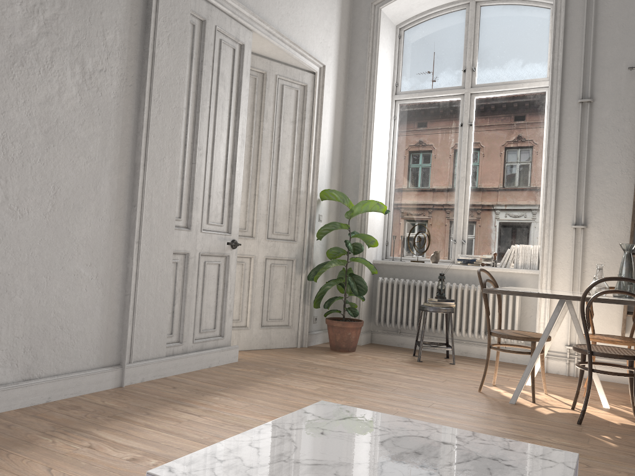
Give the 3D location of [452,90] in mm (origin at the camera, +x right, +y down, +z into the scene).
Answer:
(1509, -1708, 6153)

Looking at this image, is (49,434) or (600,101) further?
(600,101)

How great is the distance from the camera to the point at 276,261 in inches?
213

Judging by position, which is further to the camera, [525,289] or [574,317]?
[525,289]

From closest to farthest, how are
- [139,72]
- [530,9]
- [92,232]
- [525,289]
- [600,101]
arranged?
[92,232], [139,72], [525,289], [600,101], [530,9]

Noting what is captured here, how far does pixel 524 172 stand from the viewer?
5770 millimetres

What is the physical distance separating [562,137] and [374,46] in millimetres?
2270

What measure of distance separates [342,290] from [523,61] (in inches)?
122

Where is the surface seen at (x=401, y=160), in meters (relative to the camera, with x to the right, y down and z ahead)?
(0.98, -0.97, 6.44)

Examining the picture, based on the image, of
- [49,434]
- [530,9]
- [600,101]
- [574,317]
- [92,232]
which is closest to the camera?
[49,434]

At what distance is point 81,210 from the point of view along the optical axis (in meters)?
3.28

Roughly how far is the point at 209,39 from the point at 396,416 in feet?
11.1

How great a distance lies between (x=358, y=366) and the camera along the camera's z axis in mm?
4773

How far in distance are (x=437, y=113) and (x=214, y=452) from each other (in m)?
5.51

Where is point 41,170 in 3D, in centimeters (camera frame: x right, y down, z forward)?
(-153, -40, 305)

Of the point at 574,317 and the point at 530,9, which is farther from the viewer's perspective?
the point at 530,9

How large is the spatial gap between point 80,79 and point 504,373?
4081mm

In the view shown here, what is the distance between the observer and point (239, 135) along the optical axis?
181 inches

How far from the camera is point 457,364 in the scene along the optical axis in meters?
5.22

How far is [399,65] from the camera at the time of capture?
6.50m

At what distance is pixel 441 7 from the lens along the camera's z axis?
6.27 metres

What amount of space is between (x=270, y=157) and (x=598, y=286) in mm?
3064

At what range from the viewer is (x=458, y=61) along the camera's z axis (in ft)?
20.3
